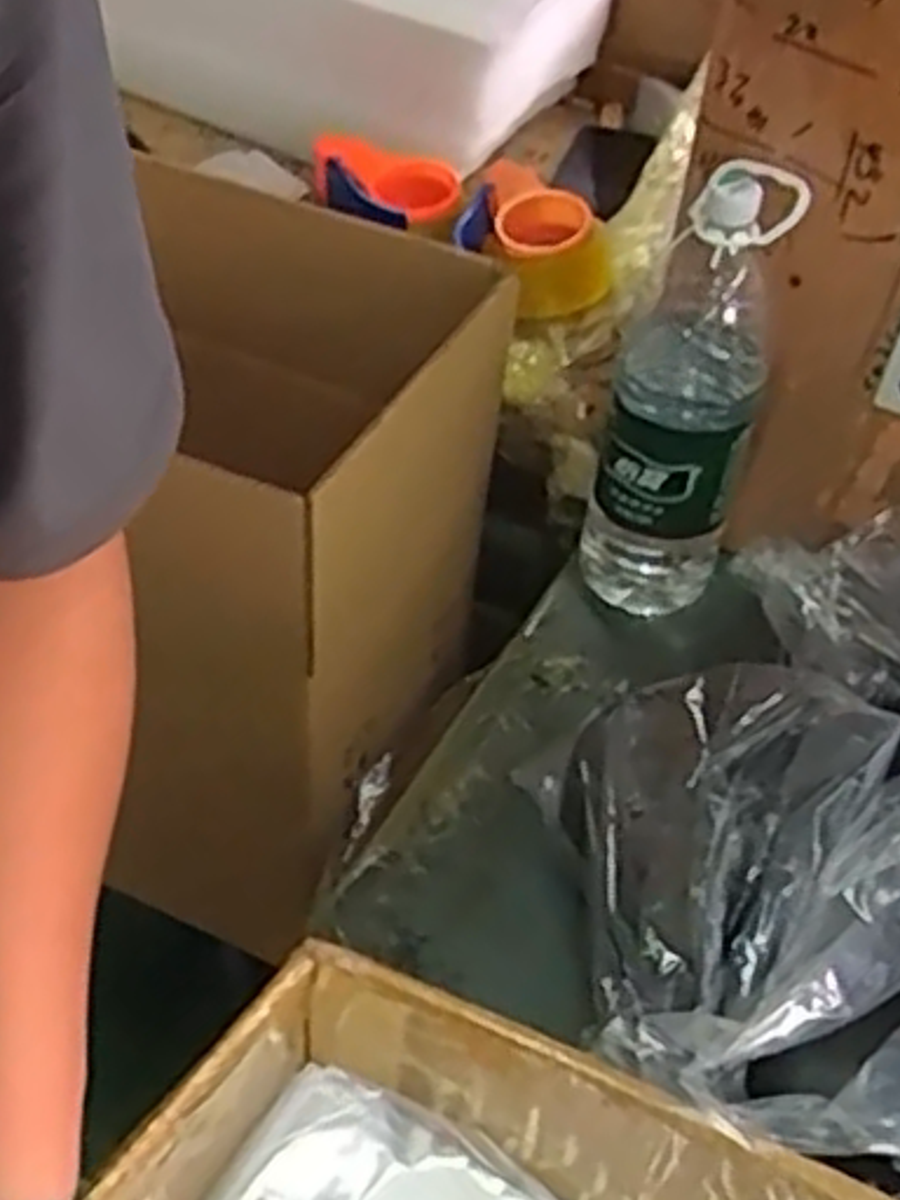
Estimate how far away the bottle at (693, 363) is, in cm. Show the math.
Endpoints: (744, 161), (629, 615)
Real size ≈ 32.5 cm
Size in the image = √((744 - 629)² + (615 - 161)²) = 468 px
Focal length ≈ 1320 px
Distance = focal length × real size / size in the image = 1320 × 32.5 / 468 = 91.7 cm
